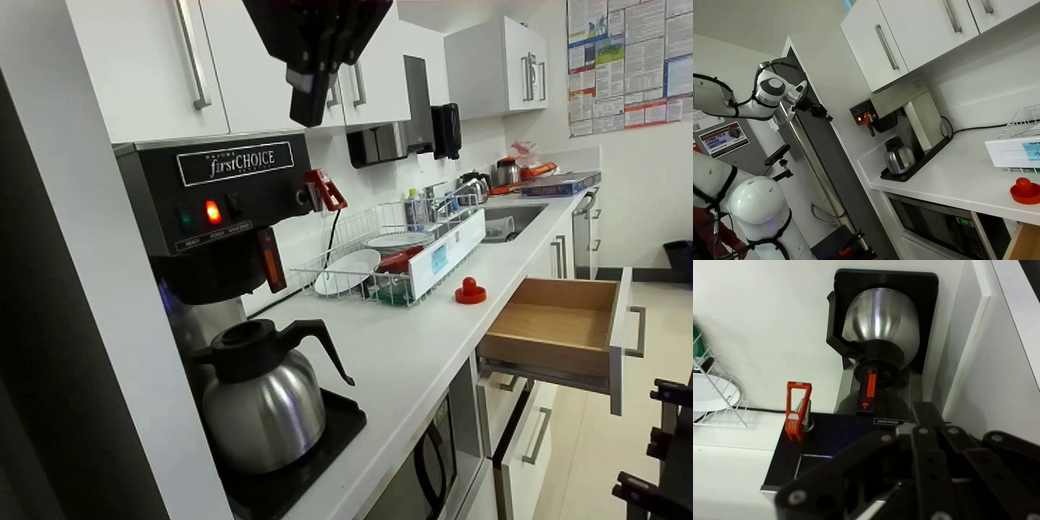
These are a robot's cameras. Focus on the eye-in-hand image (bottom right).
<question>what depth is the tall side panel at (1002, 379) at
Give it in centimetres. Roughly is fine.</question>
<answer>35 cm.</answer>
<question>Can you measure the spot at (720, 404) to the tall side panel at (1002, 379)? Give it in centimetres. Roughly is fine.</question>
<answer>89 cm.</answer>
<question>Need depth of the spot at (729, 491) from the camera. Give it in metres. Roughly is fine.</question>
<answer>0.82 m.</answer>
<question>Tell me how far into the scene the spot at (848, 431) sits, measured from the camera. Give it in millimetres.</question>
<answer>330 mm.</answer>
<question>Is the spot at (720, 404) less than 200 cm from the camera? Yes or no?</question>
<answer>Yes.</answer>
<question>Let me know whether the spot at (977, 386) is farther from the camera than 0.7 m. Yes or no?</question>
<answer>No.</answer>
